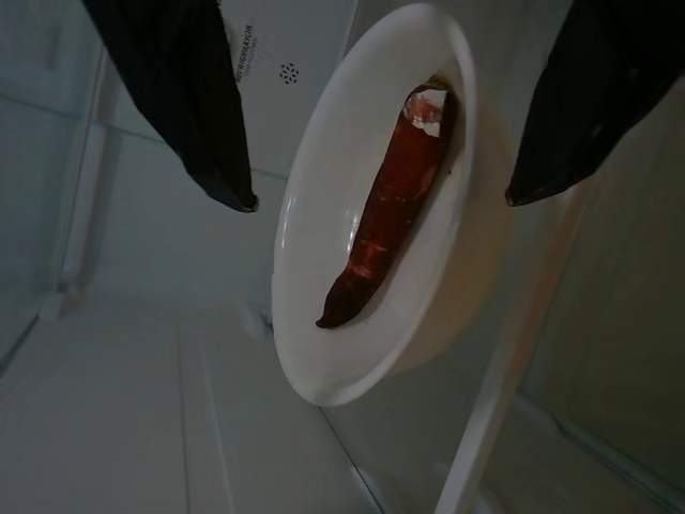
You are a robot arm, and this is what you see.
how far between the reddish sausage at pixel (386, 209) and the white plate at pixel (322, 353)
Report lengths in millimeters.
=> 75mm.
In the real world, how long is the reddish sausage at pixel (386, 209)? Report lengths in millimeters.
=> 114mm.
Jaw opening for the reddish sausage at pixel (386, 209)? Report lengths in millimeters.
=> 24mm.
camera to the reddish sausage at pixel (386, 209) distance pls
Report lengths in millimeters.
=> 192mm.
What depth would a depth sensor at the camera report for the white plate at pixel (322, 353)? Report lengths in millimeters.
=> 207mm.
